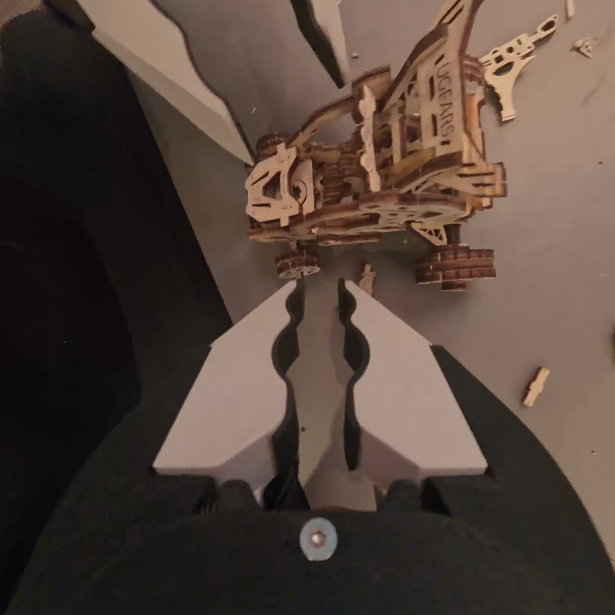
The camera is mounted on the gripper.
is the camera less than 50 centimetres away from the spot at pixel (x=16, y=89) yes
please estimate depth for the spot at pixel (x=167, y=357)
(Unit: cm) 19.2 centimetres
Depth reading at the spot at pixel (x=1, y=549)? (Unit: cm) 13.2 centimetres
